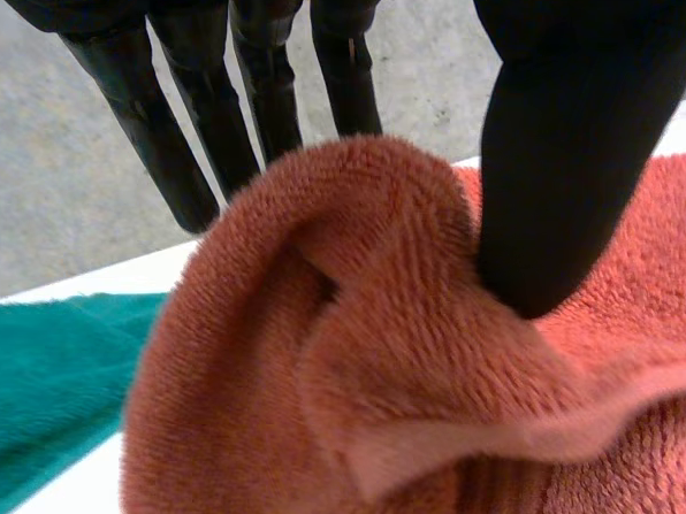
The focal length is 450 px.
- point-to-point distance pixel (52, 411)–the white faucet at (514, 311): not in view
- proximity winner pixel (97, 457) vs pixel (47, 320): pixel (97, 457)
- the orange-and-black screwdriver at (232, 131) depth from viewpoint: orange-and-black screwdriver not found
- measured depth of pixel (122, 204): 56.1 centimetres
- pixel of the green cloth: (40, 374)
